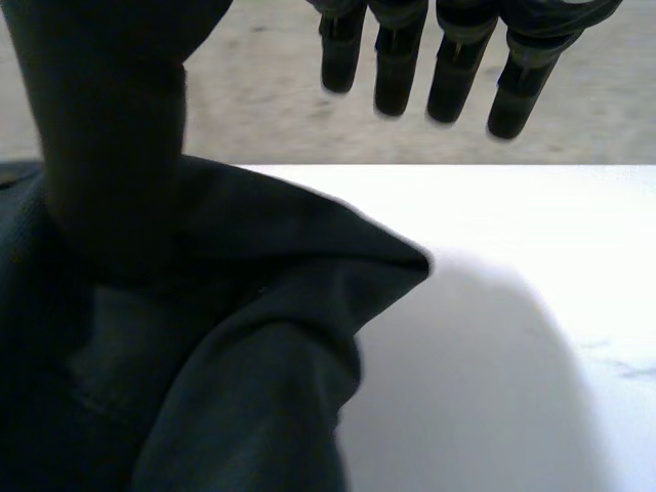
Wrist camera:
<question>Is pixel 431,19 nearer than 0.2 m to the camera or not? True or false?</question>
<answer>false</answer>
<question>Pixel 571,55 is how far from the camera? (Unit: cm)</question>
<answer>43.6 cm</answer>
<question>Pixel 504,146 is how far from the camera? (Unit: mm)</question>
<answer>489 mm</answer>
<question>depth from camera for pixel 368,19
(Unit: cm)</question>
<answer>46.2 cm</answer>
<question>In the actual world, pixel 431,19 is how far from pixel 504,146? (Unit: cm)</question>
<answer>17.0 cm</answer>
